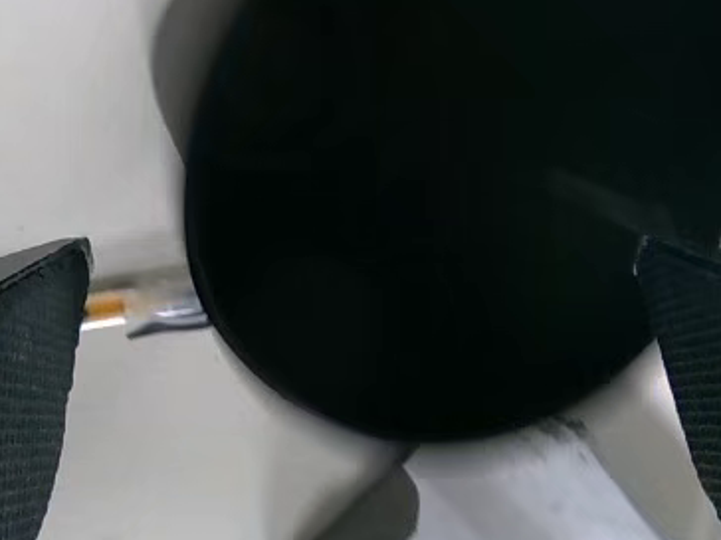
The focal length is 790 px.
3D dist pixel (36, 469) to pixel (702, 382) - 3 inches
3D dist pixel (686, 333) to pixel (541, 487) - 7 inches
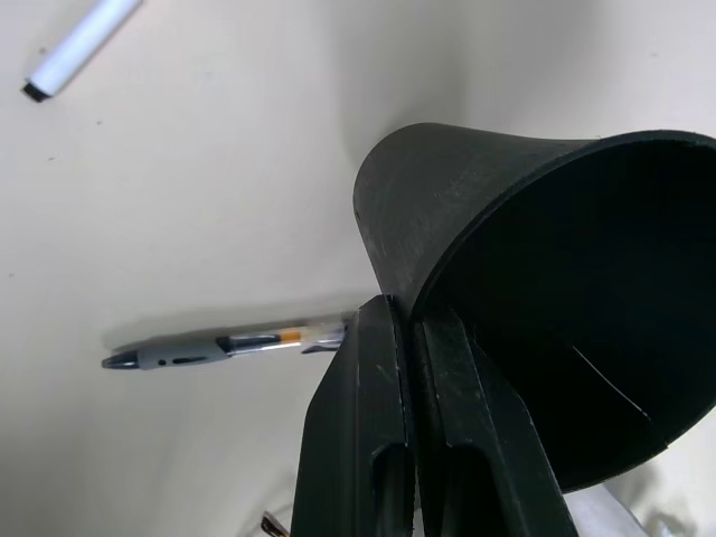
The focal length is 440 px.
3D dist pixel (295, 76) to pixel (303, 181) - 2 inches
3D dist pixel (340, 167) to pixel (408, 305) - 5 inches
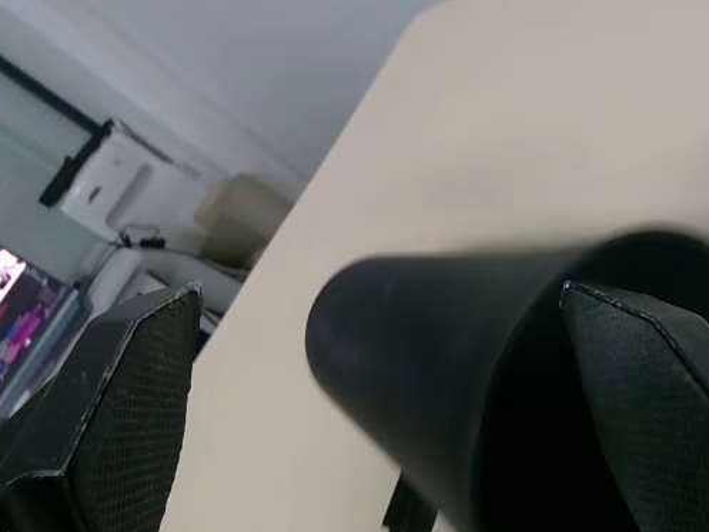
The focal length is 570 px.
3D dist pixel (34, 335) to pixel (13, 417) - 53 inches
3D dist pixel (146, 313) to pixel (380, 512) - 6 inches
